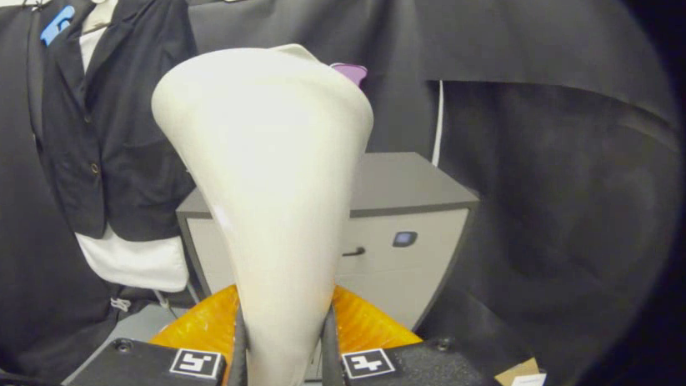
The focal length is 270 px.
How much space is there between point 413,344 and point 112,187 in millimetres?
568

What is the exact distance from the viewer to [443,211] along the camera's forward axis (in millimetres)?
515

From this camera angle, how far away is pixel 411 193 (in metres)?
0.538

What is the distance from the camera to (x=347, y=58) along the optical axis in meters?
0.815

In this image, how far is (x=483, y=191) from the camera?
79.2 cm

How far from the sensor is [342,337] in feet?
0.296

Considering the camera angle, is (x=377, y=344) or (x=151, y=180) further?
(x=151, y=180)

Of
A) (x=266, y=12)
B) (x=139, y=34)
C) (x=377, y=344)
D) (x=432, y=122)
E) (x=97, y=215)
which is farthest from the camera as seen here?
(x=432, y=122)

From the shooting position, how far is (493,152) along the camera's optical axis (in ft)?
2.367

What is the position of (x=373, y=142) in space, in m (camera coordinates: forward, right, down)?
(0.988, 0.114, -0.208)

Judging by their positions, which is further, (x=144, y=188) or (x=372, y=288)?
(x=372, y=288)

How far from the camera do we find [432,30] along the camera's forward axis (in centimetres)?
73.5

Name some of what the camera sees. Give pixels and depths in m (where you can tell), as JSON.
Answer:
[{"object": "cream steamer", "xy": [269, 205]}, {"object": "dark jacket", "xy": [115, 113], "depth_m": 0.340}]

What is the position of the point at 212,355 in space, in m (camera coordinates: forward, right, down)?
(0.062, -0.036, 0.058)

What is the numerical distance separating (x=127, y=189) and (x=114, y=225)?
4.78 inches

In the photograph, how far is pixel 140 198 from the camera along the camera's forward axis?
0.415m

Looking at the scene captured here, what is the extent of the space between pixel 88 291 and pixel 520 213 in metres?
1.924

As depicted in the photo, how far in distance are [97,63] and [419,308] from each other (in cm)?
98.8
